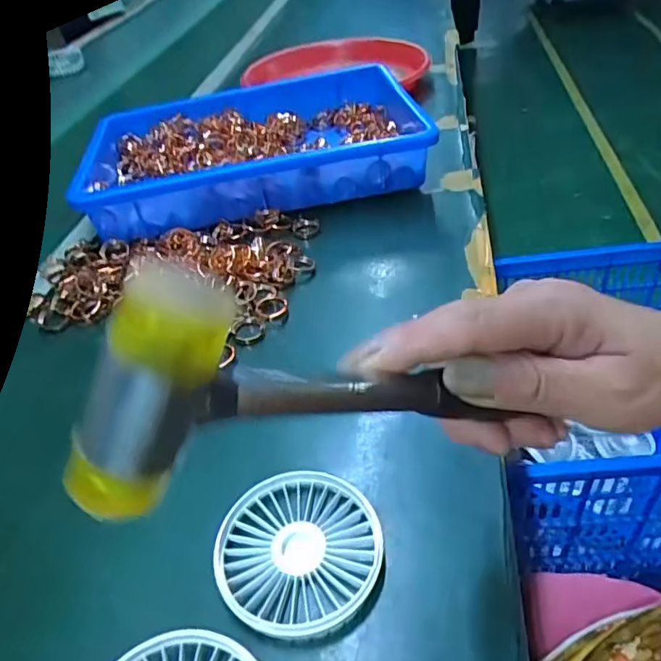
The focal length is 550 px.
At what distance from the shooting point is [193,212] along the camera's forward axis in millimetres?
547

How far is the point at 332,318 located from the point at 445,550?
21.8 cm

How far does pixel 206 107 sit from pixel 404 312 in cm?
38.0

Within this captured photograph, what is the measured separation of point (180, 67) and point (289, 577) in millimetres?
1651

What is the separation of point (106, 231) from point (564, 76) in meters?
1.727

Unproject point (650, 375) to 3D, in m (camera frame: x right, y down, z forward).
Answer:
(0.109, 0.015, 0.187)

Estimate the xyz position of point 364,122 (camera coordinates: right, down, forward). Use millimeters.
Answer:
(40, -248, 655)

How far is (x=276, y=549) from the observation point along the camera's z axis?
299 mm

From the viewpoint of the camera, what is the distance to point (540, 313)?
18.9cm

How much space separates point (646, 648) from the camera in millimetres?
274

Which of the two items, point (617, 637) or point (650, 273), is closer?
point (617, 637)

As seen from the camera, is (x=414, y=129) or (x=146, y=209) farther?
(x=414, y=129)

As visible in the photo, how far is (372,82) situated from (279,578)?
0.570m

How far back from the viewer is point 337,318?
46.5 centimetres

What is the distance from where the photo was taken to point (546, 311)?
0.622 feet

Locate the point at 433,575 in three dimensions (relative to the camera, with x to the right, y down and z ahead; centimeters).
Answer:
(5.5, 13.0, 29.1)

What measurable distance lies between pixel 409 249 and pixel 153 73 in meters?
1.436

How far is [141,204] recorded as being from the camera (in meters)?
0.527

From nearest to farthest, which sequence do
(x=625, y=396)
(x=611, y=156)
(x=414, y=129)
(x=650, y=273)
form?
(x=625, y=396)
(x=414, y=129)
(x=650, y=273)
(x=611, y=156)

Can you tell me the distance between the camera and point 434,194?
0.571 metres

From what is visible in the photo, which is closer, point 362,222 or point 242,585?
point 242,585

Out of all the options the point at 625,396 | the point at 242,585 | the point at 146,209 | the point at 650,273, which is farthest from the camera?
the point at 650,273

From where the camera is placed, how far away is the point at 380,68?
25.65 inches
